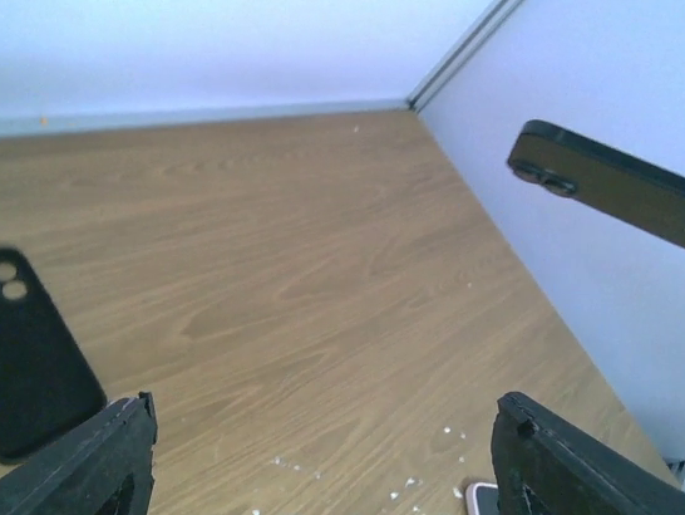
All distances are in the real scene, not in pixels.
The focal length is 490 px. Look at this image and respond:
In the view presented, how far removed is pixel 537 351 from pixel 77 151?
2.045 feet

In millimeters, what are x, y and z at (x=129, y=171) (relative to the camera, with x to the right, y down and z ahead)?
(-210, -85, 473)

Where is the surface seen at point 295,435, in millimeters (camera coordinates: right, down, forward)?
(-41, 156, 432)

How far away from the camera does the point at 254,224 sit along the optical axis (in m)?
0.53

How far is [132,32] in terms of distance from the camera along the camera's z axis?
428 millimetres

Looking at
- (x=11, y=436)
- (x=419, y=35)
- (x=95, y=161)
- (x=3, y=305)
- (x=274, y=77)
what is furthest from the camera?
(x=419, y=35)

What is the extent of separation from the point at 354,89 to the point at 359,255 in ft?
0.98

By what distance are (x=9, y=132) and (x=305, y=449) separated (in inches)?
15.34

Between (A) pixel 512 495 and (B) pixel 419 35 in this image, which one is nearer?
(A) pixel 512 495

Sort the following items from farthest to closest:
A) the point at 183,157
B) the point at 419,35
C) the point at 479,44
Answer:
1. the point at 479,44
2. the point at 419,35
3. the point at 183,157

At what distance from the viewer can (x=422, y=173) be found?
0.77 m

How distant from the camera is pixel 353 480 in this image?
1.450 feet

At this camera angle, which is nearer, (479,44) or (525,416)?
(525,416)

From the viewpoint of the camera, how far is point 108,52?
0.43 metres

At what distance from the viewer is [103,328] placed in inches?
15.16

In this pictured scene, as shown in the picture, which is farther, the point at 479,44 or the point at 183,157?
the point at 479,44

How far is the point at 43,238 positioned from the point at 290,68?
1.183 feet

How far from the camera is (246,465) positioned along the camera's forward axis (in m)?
0.40

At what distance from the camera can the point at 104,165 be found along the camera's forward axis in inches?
18.12

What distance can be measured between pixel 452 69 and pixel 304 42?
1.130 feet

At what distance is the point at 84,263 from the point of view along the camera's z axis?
0.40 metres

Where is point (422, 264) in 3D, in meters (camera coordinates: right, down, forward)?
(0.104, 0.009, 0.655)

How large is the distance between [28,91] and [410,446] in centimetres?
49.1
